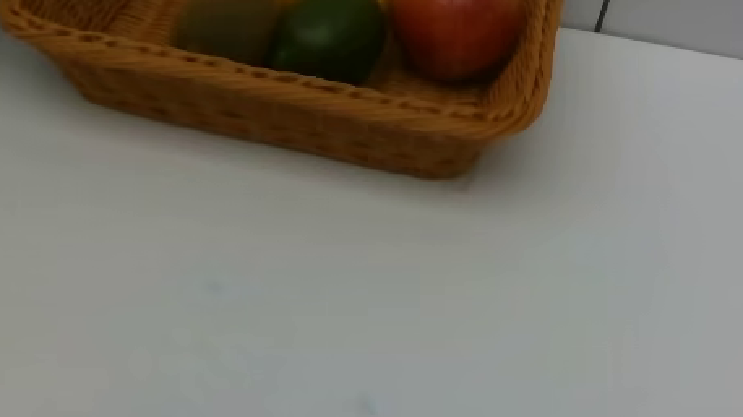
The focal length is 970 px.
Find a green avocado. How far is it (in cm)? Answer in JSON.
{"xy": [330, 36], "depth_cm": 54.2}
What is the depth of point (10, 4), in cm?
51.9
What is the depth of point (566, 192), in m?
0.569
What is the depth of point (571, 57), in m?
0.661
